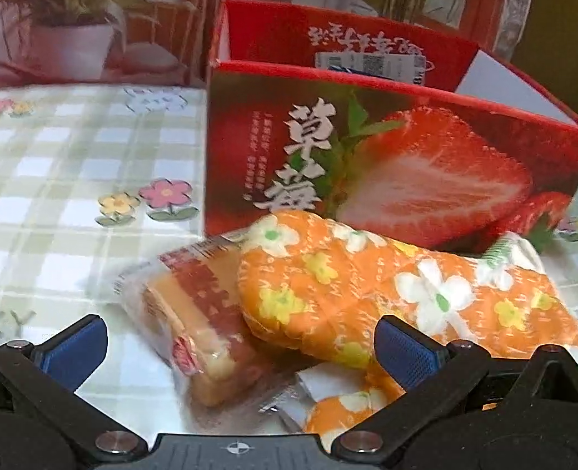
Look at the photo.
Operator: What's the length of the vector from the spot at 403,221 to the spot at 290,8 in cm?
Robot: Roughly 25.3 cm.
Operator: What's the length of the vector from the spot at 490,44 to the spot at 301,355 in cm?
Robot: Roughly 63.2 cm.
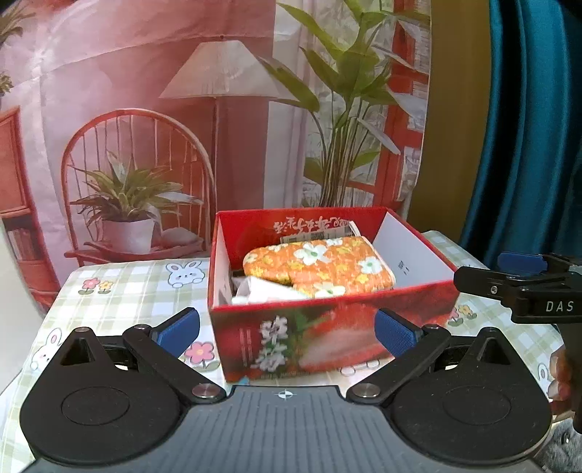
Operator: What's the length of the vector from the spot at 244,332 to the spot at 454,295 in cm?
Robot: Roughly 25.8 cm.
Operator: What's the length of the vector from the spot at 109,201 to the spot at 159,228 in cm?
Robot: Roughly 14.1 cm.
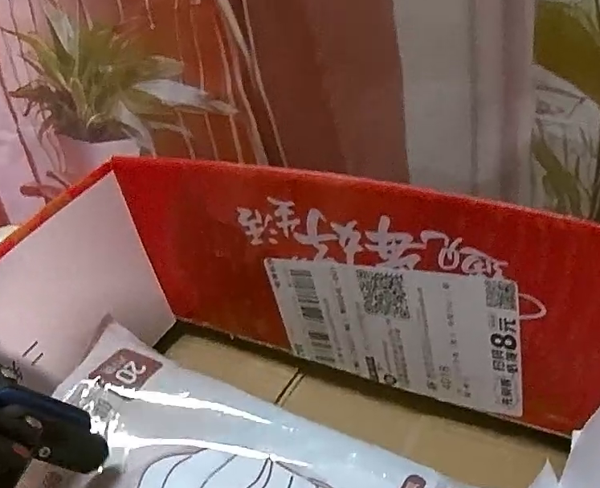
Operator: What's the length of the vector from the spot at 446,436 to the spot at 591,237 in cm?
Robot: Roughly 13.1 cm.
Operator: What's the length of the vector from the spot at 85,284 to the spot at 219,173 in cm?
Robot: Roughly 10.2 cm.
